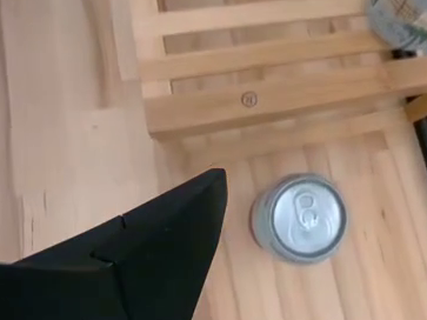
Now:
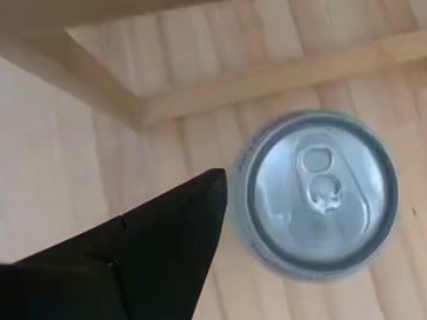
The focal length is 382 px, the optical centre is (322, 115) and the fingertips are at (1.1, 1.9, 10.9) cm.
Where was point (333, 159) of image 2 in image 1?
[314, 201]
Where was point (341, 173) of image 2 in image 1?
[318, 209]
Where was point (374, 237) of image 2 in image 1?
[333, 242]
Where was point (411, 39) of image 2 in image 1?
[369, 118]
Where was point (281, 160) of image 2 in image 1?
[290, 201]
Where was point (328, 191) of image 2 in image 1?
[311, 217]
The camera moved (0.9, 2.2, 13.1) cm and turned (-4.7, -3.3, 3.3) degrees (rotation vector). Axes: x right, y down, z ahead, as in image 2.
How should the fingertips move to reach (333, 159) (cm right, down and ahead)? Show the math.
In image 1: (314, 201)
Lens distortion: small
With the camera's turn undone = (314, 201) rotated by (4.7, 3.3, -3.3) degrees = (340, 168)
Parallax in y = 168 - 159 = 9 px, too small to triangulate
Depth ~ 13.1 cm
Right of the camera = (x - centre x) * depth / focal length = (333 - 322) * 13.1 / 382 = 0.4 cm
Down from the camera = (y - centre y) * depth / focal length = (159 - 115) * 13.1 / 382 = 1.5 cm
Offset = (right, down, depth) - fingertips = (0.4, 1.5, 13.1) - (1.1, 1.9, 10.9) = (-0.7, -0.4, 2.2) cm
Between the fingers? no
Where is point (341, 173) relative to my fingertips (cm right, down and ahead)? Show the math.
In image 1: (318, 209)
Lens distortion: small
With the camera's turn undone = (318, 209) rotated by (4.7, 3.3, -3.3) degrees = (344, 176)
Parallax in x = 344 - 341 = 3 px, too small to triangulate
Depth ~ 13.1 cm
Right of the camera = (x - centre x) * depth / focal length = (341 - 322) * 13.1 / 382 = 0.7 cm
Down from the camera = (y - centre y) * depth / focal length = (173 - 115) * 13.1 / 382 = 2.0 cm
Offset = (right, down, depth) - fingertips = (0.7, 2.0, 13.1) - (1.1, 1.9, 10.9) = (-0.4, 0.1, 2.2) cm
Between the fingers? no
